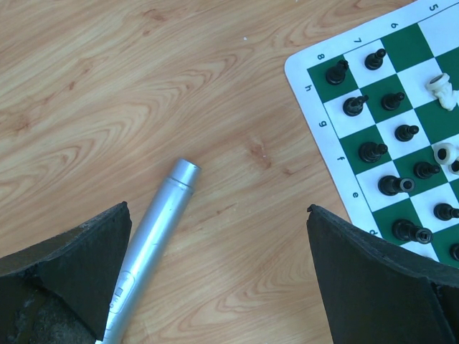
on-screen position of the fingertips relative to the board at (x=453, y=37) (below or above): below
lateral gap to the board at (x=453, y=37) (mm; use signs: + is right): +217
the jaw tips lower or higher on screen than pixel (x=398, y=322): higher
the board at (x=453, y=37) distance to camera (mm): 285
